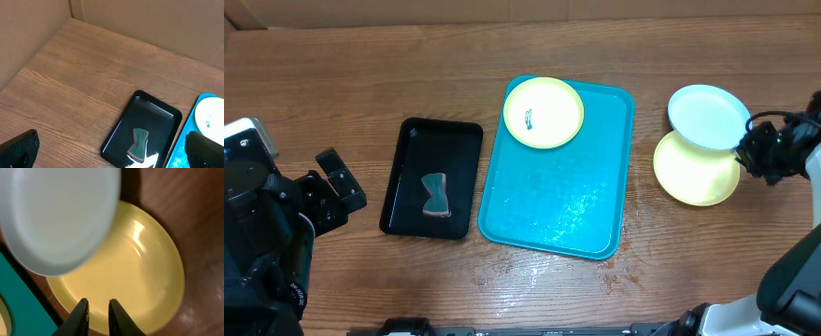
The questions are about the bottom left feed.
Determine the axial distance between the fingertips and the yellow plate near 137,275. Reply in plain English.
The yellow plate near 137,275 lies ahead of the gripper tips, along the gripper axis, by 3.4 inches.

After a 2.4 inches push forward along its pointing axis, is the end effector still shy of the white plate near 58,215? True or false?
true

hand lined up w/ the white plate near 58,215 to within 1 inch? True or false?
false

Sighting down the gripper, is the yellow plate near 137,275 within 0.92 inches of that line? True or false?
false

